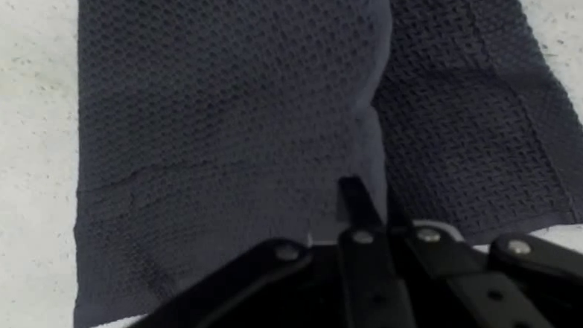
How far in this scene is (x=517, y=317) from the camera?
9.2cm

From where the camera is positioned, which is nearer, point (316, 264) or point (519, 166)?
point (316, 264)

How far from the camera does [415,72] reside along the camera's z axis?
0.237 meters

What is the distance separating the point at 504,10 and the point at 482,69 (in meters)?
0.025

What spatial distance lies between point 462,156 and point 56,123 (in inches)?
9.11

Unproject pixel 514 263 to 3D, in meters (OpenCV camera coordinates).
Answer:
(0.046, 0.021, 0.116)

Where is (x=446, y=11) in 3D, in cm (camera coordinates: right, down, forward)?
(6.2, -6.2, 22.2)

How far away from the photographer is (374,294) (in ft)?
0.325

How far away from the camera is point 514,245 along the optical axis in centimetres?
12.1

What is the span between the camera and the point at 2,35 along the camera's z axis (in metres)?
0.299

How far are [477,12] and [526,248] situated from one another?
0.127 metres

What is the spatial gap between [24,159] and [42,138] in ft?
0.088

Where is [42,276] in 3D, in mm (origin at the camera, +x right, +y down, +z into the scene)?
(-189, 86, 407)

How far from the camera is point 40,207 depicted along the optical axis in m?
0.366

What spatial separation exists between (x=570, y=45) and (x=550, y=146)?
4.3 centimetres

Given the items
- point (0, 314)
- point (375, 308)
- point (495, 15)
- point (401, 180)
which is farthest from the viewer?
point (0, 314)

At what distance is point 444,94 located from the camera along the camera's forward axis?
238 mm

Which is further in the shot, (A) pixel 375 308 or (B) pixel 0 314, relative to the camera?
(B) pixel 0 314

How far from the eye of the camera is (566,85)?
22.7 centimetres

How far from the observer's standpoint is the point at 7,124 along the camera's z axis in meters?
0.334

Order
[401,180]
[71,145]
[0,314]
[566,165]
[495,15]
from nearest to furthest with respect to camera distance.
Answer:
[495,15]
[566,165]
[401,180]
[71,145]
[0,314]

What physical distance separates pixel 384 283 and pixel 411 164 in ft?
0.525

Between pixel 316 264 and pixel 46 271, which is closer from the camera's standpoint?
pixel 316 264
